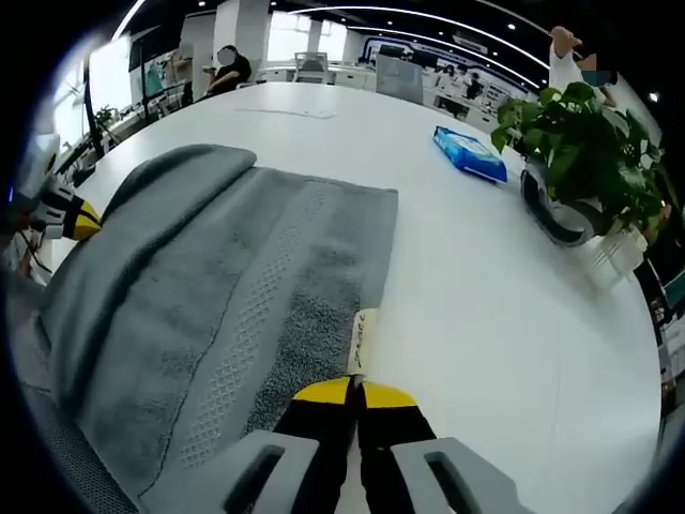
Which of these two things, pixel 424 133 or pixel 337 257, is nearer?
pixel 337 257

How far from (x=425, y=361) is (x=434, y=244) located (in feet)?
0.357

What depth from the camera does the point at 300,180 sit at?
0.712ft

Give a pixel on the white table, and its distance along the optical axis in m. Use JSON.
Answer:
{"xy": [503, 321], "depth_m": 0.156}

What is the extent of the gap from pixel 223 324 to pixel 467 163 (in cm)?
39.7

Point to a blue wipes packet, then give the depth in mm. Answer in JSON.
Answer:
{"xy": [469, 151], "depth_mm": 307}

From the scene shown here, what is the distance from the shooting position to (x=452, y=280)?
0.571 ft

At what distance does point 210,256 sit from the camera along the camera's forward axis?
146mm

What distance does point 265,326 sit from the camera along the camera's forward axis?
0.123 m

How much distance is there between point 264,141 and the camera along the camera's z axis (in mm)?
290

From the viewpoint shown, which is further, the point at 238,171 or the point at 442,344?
the point at 238,171

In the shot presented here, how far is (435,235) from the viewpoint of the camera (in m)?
0.204

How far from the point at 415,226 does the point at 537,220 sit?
0.868 feet

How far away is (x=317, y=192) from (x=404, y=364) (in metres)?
0.168

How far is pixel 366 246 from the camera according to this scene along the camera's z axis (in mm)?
169

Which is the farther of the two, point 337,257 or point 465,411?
point 337,257

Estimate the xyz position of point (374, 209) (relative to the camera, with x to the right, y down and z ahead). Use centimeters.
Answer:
(2.1, -5.9, 19.9)

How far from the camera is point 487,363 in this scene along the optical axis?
5.23 inches

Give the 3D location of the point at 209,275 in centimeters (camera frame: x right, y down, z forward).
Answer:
(-9.9, 0.1, 13.7)

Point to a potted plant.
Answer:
[573,145]
